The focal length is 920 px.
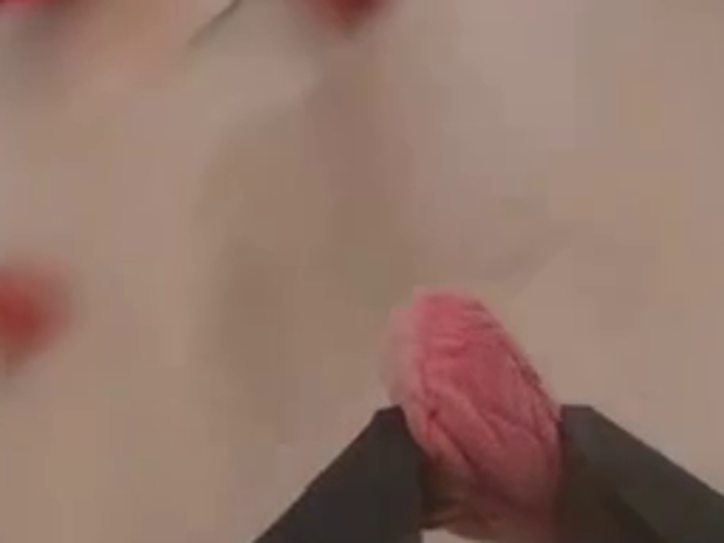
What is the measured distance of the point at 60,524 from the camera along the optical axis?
263 mm

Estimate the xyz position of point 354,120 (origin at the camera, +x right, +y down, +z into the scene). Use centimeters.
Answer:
(-0.2, -4.2, 25.8)

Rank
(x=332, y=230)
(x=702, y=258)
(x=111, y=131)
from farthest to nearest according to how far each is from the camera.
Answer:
(x=111, y=131), (x=332, y=230), (x=702, y=258)

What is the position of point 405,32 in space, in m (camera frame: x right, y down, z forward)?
(0.013, -0.067, 0.259)

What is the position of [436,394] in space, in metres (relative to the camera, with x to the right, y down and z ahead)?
(0.008, 0.014, 0.102)

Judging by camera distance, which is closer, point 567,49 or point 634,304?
point 634,304

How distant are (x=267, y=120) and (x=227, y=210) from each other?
0.096 feet

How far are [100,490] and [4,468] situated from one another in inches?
1.53

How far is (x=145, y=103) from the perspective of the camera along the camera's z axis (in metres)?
0.30

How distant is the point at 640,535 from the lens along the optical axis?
0.07m

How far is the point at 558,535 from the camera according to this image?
98 millimetres

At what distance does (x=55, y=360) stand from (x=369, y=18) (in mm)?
139

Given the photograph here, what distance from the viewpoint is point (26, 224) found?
30.7cm

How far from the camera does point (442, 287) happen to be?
229 mm

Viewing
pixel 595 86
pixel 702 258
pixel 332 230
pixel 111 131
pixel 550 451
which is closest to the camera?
pixel 550 451

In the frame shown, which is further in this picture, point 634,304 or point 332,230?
point 332,230

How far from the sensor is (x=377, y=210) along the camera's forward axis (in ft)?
0.81

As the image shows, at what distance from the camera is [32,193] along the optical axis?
1.018ft

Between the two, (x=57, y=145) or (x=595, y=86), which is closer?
(x=595, y=86)

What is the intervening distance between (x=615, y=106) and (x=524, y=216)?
0.04m

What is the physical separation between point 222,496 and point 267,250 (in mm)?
68

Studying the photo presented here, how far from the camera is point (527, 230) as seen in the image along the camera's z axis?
0.733ft

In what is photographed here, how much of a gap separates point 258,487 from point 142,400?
4.8 cm
